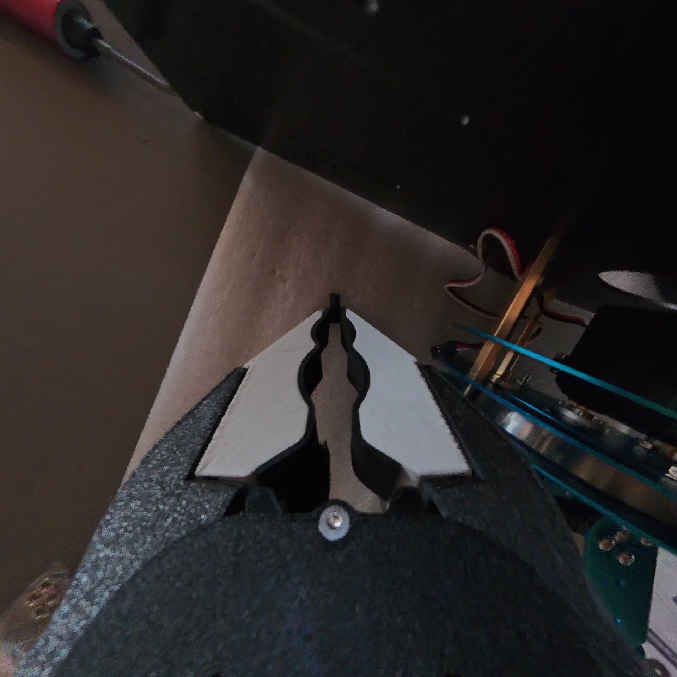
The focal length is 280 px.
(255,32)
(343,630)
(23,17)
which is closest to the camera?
(343,630)

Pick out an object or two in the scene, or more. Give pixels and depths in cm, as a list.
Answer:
- white foam sheet (293, 238): 14.9 cm
- green board (615, 567): 10.0 cm
- black metal plate (403, 91): 6.4 cm
- small black screw (333, 299): 15.3 cm

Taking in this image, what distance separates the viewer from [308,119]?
9.4 centimetres

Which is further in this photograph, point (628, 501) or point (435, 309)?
point (435, 309)

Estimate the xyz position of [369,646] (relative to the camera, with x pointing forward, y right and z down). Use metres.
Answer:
(0.039, 0.004, 0.042)

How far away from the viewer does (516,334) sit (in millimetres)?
169

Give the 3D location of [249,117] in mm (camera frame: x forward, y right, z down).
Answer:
(112, -35, -87)

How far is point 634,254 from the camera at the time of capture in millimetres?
90

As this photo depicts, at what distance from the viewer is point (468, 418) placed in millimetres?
77

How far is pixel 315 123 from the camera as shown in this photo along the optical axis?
0.311 feet

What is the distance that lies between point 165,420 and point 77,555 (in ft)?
0.247

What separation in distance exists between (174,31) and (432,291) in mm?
147

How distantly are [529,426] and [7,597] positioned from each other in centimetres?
23.6

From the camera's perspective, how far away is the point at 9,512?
12.9 cm

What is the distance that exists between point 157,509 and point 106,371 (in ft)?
0.355

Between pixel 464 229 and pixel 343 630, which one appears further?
pixel 464 229

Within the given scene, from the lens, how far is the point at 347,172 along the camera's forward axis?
0.409ft

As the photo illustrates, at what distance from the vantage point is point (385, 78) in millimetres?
63
